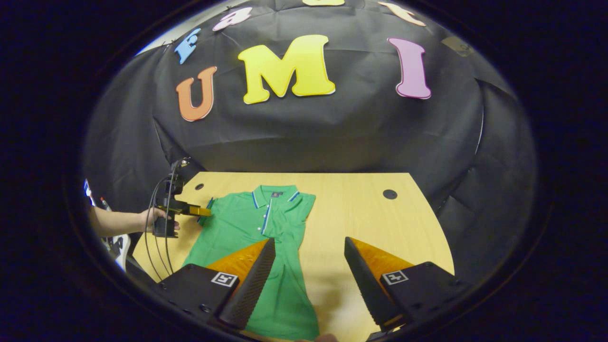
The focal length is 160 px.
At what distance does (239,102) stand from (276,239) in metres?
0.58

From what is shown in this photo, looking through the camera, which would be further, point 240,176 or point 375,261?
point 240,176

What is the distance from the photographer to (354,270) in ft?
0.33

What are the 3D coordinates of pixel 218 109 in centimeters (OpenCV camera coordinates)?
(-38.2, -32.5, 53.5)

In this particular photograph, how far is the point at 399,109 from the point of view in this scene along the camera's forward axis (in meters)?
0.41

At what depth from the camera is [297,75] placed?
41.9cm

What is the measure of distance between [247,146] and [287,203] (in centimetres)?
33.8

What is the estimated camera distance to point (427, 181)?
0.55 m

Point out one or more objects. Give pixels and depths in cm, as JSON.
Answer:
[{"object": "shirt", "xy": [237, 228], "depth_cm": 39.9}, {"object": "bare table", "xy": [380, 223], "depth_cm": 37.3}]

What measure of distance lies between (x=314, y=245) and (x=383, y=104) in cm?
53.5

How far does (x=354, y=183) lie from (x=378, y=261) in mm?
481

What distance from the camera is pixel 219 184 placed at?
64.6 centimetres

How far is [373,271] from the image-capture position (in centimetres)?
7.7

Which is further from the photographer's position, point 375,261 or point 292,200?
point 292,200

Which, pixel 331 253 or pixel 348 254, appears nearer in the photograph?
pixel 348 254

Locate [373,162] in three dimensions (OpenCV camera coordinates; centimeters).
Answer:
(27.3, -5.6, 57.0)

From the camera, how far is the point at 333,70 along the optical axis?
389 mm

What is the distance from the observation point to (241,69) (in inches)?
16.81
